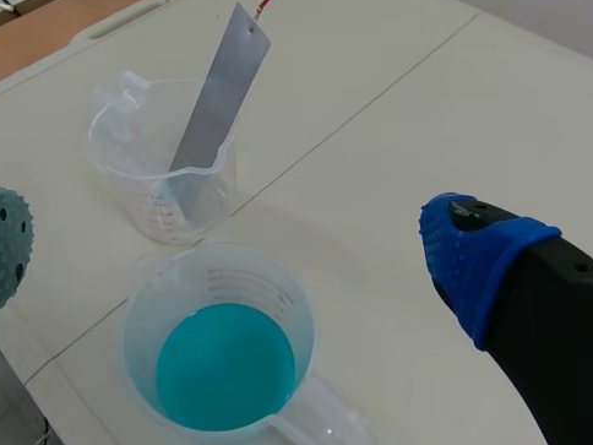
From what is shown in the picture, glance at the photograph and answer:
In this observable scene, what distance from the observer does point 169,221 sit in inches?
12.41

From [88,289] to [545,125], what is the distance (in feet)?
1.31

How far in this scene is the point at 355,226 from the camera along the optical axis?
1.198 ft

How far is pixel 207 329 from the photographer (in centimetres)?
28.8

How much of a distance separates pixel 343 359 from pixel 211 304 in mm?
92

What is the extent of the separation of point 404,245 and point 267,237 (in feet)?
0.33

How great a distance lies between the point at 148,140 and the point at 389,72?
24.4cm

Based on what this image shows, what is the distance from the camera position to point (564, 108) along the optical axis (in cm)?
44.0

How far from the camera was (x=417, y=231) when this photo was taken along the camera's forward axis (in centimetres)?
36.5

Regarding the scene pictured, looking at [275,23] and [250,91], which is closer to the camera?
[250,91]

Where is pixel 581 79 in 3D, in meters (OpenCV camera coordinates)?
(0.272, -0.137, 0.463)

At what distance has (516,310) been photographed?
0.291 ft

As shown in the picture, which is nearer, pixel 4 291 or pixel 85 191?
pixel 4 291

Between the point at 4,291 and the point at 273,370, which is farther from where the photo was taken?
the point at 273,370

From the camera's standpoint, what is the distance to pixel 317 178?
0.39 metres

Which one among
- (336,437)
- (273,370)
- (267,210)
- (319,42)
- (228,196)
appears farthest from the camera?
(319,42)

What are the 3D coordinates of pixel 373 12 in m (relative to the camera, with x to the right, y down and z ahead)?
(0.083, -0.228, 0.514)

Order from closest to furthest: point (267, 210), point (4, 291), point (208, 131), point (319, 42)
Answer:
point (4, 291) < point (208, 131) < point (267, 210) < point (319, 42)

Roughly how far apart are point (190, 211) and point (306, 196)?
0.10 m

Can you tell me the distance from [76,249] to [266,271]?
17.1cm

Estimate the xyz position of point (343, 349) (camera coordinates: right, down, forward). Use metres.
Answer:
(0.030, 0.082, 0.314)

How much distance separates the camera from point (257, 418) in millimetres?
266

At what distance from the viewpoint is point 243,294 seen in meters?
0.28
